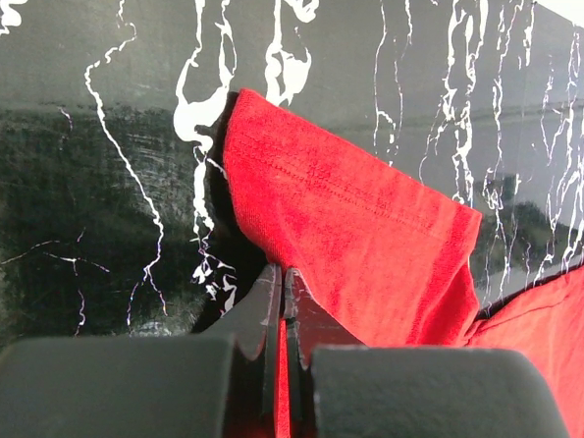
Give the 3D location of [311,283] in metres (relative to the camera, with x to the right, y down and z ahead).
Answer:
(0.009, 0.030, 0.177)

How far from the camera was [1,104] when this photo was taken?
108 millimetres

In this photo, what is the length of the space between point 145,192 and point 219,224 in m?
0.031

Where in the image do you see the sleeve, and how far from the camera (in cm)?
[356,244], 19.4 cm

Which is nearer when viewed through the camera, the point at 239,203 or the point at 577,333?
the point at 239,203

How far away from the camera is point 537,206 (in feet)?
1.064

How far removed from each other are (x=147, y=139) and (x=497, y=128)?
0.789 ft

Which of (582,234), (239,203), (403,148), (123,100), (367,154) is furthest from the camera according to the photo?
(582,234)

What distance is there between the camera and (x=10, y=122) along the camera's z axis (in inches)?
4.31

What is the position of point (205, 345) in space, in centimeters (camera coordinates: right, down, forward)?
(-0.8, 1.1, 3.4)

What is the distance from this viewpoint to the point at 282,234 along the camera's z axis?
160mm

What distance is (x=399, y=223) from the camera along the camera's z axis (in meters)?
0.209

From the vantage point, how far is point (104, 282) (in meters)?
0.130

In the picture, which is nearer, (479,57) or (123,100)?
(123,100)

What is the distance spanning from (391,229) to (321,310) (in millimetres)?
118

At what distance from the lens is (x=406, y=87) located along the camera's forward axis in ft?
0.682

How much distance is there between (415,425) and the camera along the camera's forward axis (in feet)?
0.098

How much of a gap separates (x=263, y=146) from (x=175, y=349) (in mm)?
129
